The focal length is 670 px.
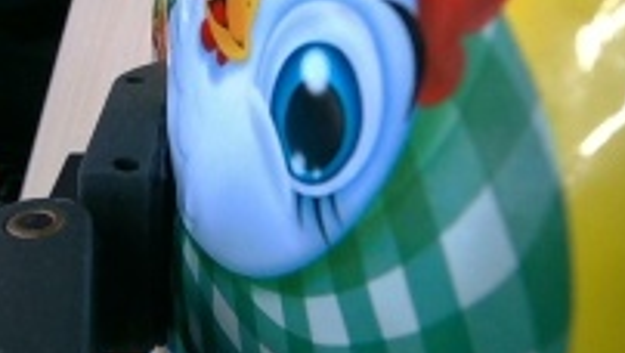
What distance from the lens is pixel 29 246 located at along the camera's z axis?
0.076 m

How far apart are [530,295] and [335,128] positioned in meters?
0.022

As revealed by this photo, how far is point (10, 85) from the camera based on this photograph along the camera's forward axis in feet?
5.618

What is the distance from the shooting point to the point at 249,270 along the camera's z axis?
0.244 ft

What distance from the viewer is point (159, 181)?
0.303 feet

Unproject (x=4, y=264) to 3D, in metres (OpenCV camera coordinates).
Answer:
(-0.035, 0.010, 0.073)

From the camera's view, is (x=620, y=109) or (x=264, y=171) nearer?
(x=620, y=109)

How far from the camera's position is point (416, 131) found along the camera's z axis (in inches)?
2.30

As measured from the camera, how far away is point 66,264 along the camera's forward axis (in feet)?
0.245

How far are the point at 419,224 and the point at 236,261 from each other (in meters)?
0.025

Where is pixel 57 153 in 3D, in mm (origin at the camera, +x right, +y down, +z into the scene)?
(-184, -16, 467)

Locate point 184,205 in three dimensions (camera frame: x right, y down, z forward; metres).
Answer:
(-0.017, 0.004, 0.085)

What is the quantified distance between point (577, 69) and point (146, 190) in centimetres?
5.8

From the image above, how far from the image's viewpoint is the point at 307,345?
0.070 metres

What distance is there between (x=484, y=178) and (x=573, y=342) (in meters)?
0.014

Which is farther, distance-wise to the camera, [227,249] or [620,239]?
[227,249]

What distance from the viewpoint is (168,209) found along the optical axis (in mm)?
93

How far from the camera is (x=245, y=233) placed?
7.4cm

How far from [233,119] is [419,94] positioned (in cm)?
2.4

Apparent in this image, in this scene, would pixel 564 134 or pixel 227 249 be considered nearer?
pixel 564 134

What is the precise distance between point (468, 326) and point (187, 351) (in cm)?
4.4
